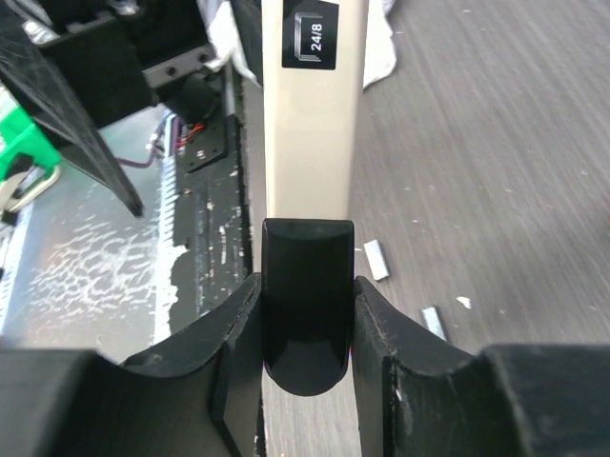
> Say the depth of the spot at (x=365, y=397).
Close to 11 cm.
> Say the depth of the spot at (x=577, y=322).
Close to 27 cm.
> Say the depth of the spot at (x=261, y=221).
Close to 46 cm.
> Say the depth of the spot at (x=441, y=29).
Close to 43 cm.
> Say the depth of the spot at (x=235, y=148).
Close to 53 cm.
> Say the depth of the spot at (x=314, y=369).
Close to 13 cm.
